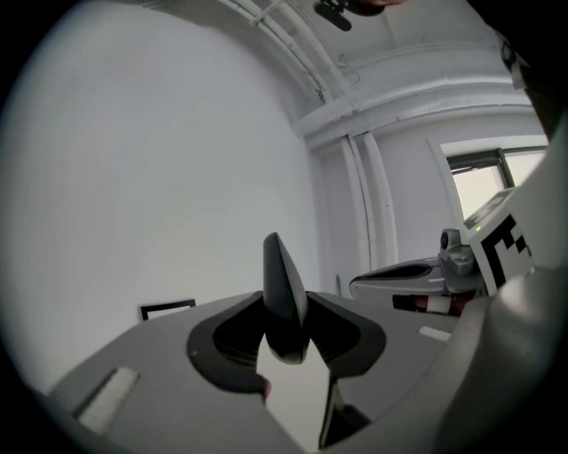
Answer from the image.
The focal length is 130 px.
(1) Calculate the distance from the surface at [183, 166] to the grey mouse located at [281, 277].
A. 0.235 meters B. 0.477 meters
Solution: B. 0.477 meters
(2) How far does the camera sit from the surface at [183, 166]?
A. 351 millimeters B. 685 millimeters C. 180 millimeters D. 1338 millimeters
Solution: A. 351 millimeters
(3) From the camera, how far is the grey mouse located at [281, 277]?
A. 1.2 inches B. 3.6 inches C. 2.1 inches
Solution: B. 3.6 inches
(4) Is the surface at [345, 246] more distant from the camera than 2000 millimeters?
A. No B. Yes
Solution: A. No
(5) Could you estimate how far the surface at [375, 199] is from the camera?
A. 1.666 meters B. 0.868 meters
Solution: B. 0.868 meters
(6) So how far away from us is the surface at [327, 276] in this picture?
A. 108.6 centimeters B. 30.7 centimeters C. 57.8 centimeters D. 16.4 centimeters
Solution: A. 108.6 centimeters
